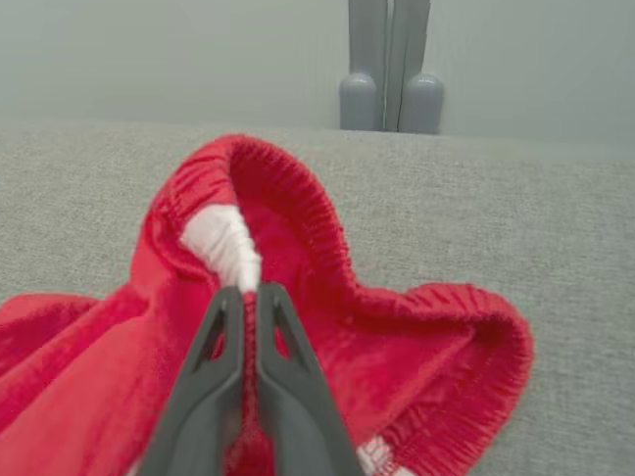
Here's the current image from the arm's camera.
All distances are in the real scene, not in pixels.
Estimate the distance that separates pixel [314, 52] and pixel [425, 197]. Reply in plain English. Approximately 12.8 inches.
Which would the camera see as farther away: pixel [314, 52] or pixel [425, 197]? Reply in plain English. Pixel [314, 52] sits farther back.
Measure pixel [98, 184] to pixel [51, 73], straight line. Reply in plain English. Approximately 17.2 inches.
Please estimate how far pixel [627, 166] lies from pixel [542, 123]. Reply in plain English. 11.2 inches or so.
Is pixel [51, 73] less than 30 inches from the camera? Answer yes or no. Yes.
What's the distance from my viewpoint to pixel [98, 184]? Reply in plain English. I'd estimate 10.4 inches.
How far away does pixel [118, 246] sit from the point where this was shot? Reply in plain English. It's roughly 8.9 inches from the lens.
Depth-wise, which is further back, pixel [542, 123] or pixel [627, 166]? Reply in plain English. Pixel [542, 123] is more distant.
